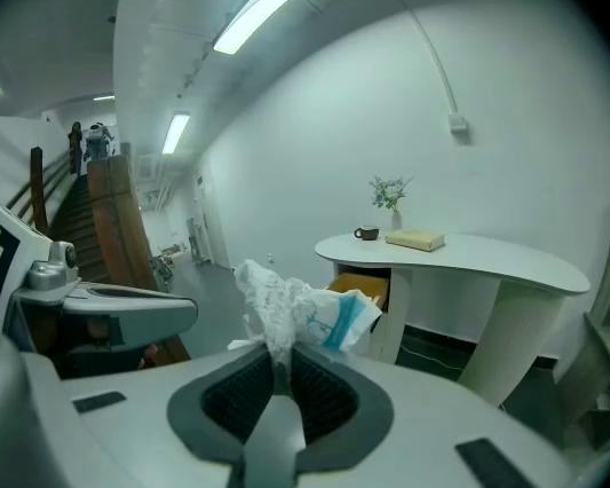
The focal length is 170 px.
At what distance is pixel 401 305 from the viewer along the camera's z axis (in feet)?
2.365

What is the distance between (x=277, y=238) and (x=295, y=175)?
26.84 inches

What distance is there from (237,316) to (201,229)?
256.2 cm

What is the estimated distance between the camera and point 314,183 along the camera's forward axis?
1.367m

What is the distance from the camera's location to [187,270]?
316.7 centimetres

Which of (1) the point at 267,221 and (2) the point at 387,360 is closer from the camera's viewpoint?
(2) the point at 387,360

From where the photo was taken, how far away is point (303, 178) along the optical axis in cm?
141.0

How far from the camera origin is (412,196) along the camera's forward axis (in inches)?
37.42

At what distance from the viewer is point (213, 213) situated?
2.756 metres

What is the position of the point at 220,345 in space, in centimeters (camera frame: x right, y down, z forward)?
(-67.5, 81.8, 115.9)

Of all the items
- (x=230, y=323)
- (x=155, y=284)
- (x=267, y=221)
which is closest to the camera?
(x=155, y=284)

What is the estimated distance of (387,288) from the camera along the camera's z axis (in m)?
0.686

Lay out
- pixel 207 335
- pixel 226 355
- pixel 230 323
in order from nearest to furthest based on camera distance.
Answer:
pixel 226 355 < pixel 207 335 < pixel 230 323

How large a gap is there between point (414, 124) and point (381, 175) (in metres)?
0.365

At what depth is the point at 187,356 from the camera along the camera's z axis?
63.5 cm

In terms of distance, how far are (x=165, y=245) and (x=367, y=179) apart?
446.7 cm

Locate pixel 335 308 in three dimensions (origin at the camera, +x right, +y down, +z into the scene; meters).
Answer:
(0.020, 0.040, 0.103)

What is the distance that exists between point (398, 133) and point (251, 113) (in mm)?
1499

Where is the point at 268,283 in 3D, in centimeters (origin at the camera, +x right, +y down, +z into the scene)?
(-2.4, 2.6, 10.9)

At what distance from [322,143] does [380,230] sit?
758 millimetres

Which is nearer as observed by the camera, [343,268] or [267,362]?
[267,362]

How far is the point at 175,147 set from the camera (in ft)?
6.673
